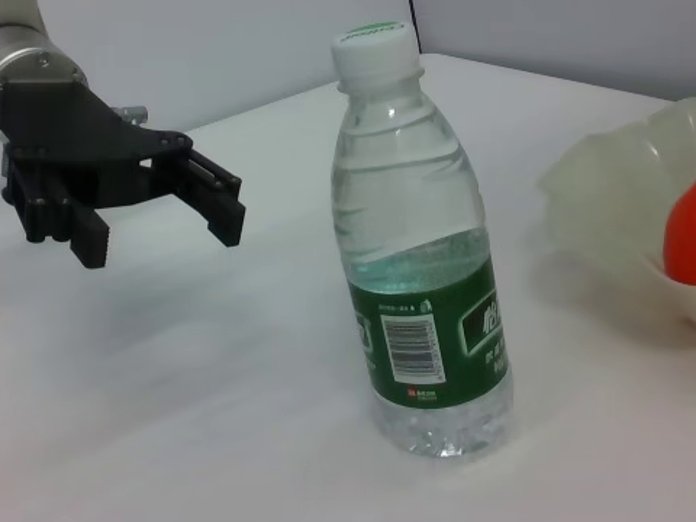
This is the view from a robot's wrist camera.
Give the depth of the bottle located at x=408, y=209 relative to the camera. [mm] 329
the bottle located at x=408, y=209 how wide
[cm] 5.7
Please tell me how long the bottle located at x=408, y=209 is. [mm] 180
